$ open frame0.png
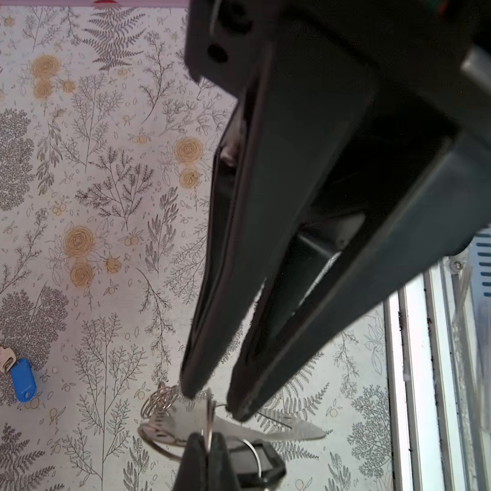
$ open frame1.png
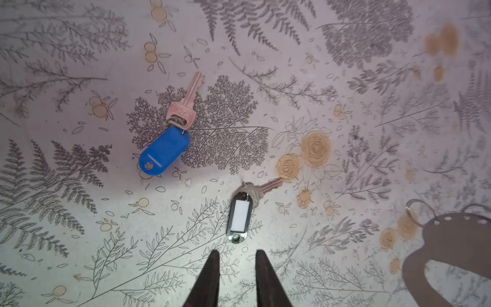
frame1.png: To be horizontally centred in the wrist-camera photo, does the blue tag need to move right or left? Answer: Right.
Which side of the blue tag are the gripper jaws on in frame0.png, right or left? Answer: Right.
